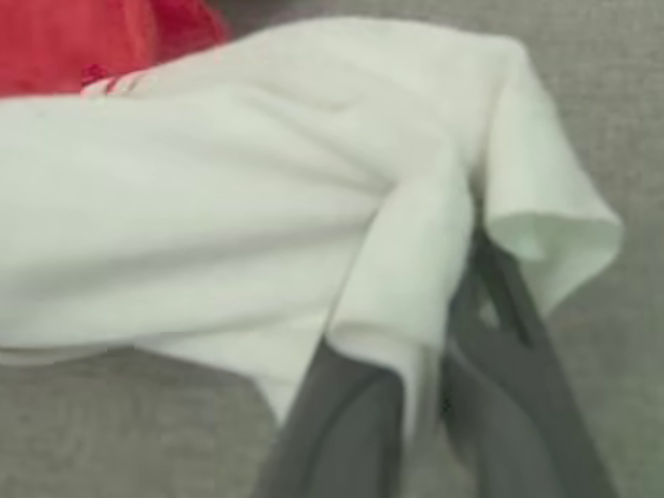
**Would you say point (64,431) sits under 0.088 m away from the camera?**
No.

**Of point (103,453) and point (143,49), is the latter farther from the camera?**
Yes.

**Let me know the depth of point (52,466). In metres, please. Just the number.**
0.15

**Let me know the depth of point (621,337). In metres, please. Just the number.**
0.14

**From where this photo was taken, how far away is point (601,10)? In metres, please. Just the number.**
0.18

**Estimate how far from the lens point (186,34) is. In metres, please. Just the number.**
0.19

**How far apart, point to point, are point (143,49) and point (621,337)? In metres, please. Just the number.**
0.11

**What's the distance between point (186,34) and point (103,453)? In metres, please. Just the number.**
0.09

